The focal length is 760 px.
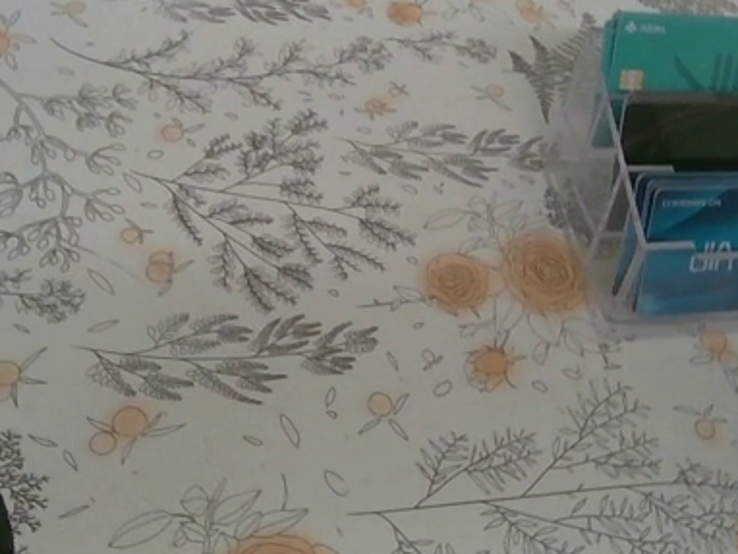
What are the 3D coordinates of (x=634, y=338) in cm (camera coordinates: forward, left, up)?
(32.5, -11.2, -2.6)

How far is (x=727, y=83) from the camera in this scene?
333 mm

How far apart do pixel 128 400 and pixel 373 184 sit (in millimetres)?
139

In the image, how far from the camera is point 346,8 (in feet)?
1.28

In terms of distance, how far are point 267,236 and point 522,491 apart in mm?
140

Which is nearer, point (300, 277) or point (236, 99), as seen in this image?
point (300, 277)

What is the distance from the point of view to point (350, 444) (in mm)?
279

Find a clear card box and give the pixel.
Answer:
(704, 182)

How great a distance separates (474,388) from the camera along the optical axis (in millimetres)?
299

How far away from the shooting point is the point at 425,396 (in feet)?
0.96

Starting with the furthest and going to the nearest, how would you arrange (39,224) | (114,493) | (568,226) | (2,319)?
(568,226)
(39,224)
(2,319)
(114,493)

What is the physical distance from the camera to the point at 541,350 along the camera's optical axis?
1.028 ft

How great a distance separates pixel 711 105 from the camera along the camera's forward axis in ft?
1.03

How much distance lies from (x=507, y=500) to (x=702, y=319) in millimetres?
123

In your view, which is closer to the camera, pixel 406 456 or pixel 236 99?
pixel 406 456

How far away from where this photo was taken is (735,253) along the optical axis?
0.31 metres

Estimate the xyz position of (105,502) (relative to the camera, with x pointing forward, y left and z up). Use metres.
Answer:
(0.253, 0.087, -0.074)

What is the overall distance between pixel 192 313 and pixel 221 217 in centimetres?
4.6
